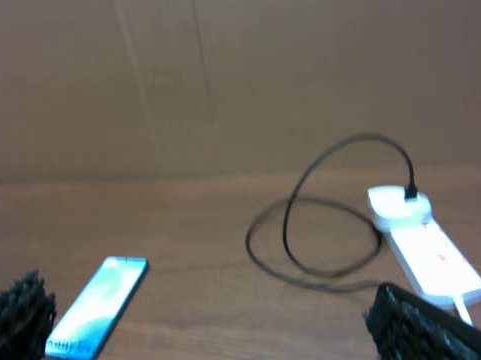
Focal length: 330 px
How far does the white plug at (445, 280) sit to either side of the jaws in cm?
right 24.3 cm
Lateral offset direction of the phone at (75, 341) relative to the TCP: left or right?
left
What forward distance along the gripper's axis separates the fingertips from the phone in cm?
roughly 19.0 cm
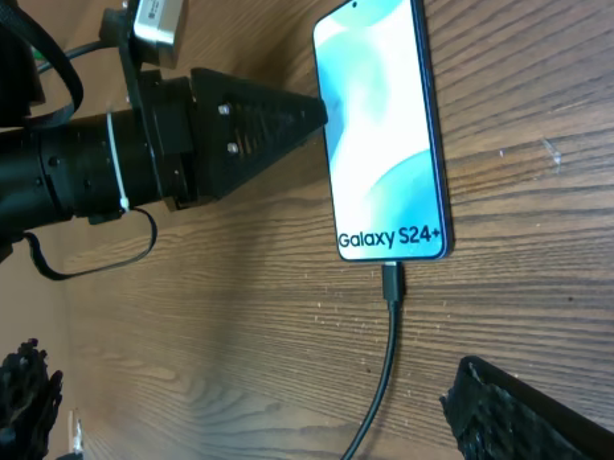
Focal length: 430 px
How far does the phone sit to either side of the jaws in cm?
right 6.3 cm
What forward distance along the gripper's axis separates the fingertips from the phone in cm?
roughly 19.6 cm
